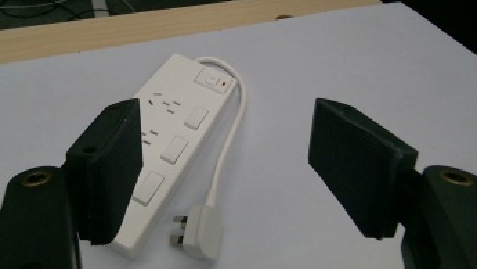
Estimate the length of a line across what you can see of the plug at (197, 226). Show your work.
True size ≈ 3.7 cm
Edge pixels: (194, 256), (201, 205)
Size in the image = √((201 − 194)² + (256 − 205)²) = 51 px
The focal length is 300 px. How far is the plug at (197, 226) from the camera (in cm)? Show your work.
Distance from the camera = focal length × true size ÷ size in the image = 300 × 3.7 ÷ 51 = 21.8 cm
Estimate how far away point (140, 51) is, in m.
0.394
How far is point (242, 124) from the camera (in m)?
0.336
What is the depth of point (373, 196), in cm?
8.0
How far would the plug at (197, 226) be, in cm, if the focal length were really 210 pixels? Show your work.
Distance from the camera = focal length × true size ÷ size in the image = 210 × 3.7 ÷ 51 = 15.2 cm
